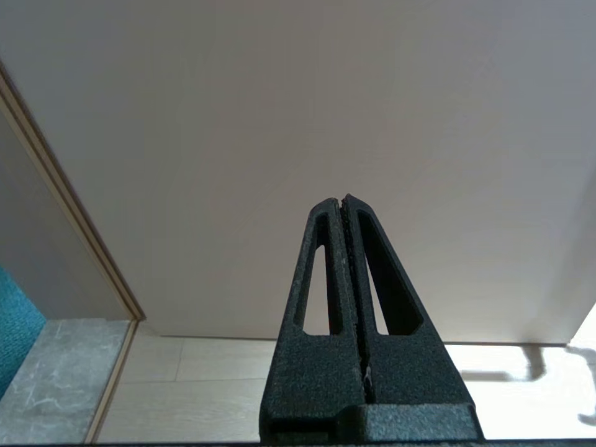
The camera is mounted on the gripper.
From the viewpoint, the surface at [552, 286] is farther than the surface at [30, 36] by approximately 198 millimeters.
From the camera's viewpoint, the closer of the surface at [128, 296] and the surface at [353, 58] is the surface at [353, 58].
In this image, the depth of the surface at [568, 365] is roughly 843 millimeters.
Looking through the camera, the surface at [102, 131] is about 627 millimeters away.
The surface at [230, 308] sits 882 millimeters from the camera.
